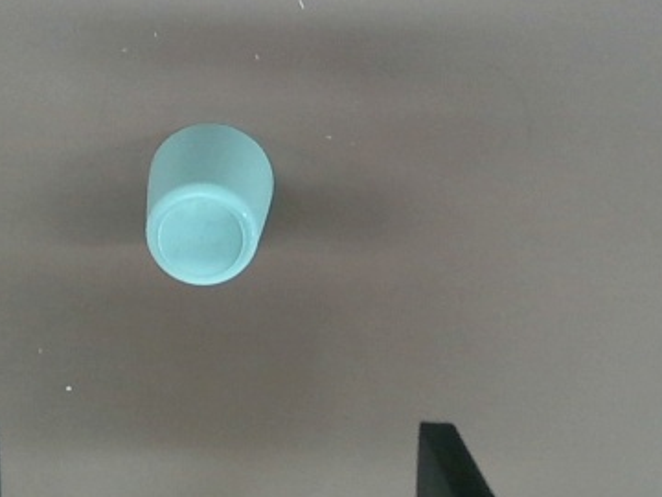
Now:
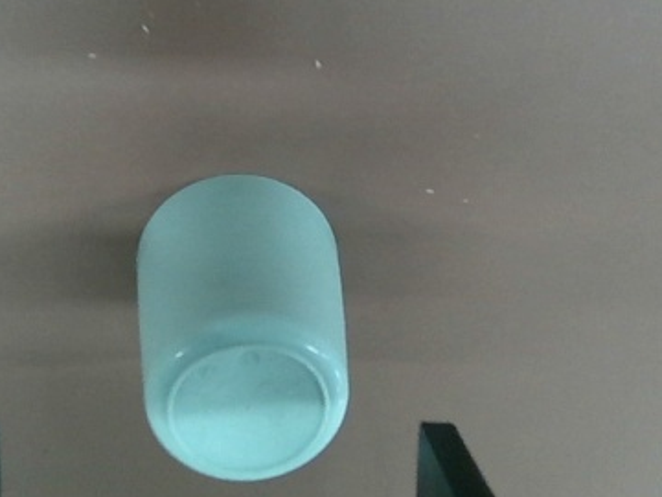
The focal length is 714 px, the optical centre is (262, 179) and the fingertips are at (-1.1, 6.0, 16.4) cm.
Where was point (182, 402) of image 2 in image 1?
[165, 231]
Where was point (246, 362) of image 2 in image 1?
[199, 209]
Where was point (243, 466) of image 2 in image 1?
[199, 273]
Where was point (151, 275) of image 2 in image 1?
[153, 175]
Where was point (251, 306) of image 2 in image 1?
[204, 180]
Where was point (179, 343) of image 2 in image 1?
[163, 199]
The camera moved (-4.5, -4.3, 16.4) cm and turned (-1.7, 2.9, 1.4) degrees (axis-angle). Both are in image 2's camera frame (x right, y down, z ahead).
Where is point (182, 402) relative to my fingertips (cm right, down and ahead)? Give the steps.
In image 1: (165, 231)
Lens distortion: small
Corrected for the turn = (165, 231) rotated by (1.7, -2.9, -1.4) degrees = (129, 213)
Shift in y = 213 − 402 = -189 px
Pixels from centre = 213 − 179 = 34 px
Depth = (focal length × move down − pixels from centre × move ahead) ÷ shift = (714 × (-4.3) − 34 × 16.4) ÷ (-189) = (-3070.2 − 557.6) ÷ (-189) = -3627.8 ÷ (-189) = 19.2 cm
Right of the camera = (x − centre x) × depth ÷ focal length = (182 − 262) × 19.2 ÷ 714 = -2.2 cm
Down from the camera = (y − centre y) × depth ÷ focal length = (402 − 179) × 19.2 ÷ 714 = 6.0 cm
From the fingertips = (right, down, depth) − fingertips = (-2.2, 6.0, 19.2) − (-1.1, 6.0, 16.4) = (-1.1, 0.0, 2.8) cm
Would closing now pinch that exact spot? no
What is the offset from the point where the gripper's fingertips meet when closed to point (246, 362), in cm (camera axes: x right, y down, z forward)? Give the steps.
In image 1: (199, 209)
Lens distortion: small
Corrected for the turn = (199, 209) rotated by (1.7, -2.9, -1.4) degrees = (163, 190)
Shift in y = 190 − 362 = -172 px
Pixels from centre = 190 − 179 = 11 px
Depth = (focal length × move down − pixels from centre × move ahead) ÷ shift = (714 × (-4.3) − 11 × 16.4) ÷ (-172) = (-3070.2 − 180.4) ÷ (-172) = -3250.6 ÷ (-172) = 18.9 cm
Right of the camera = (x − centre x) × depth ÷ focal length = (246 − 262) × 18.9 ÷ 714 = -0.4 cm
Down from the camera = (y − centre y) × depth ÷ focal length = (362 − 179) × 18.9 ÷ 714 = 4.8 cm
From the fingertips = (right, down, depth) − fingertips = (-0.4, 4.8, 18.9) − (-1.1, 6.0, 16.4) = (0.7, -1.2, 2.5) cm
Would closing now pinch that exact spot? no
